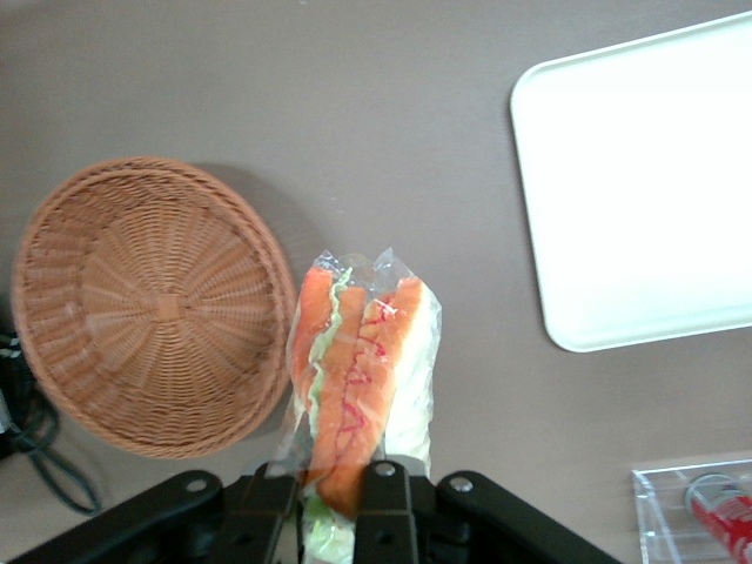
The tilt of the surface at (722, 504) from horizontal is 80 deg.
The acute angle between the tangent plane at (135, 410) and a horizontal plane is 56 deg.
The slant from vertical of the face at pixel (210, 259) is 89 deg.
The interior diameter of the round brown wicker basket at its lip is 274 mm.
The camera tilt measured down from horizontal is 79 deg.
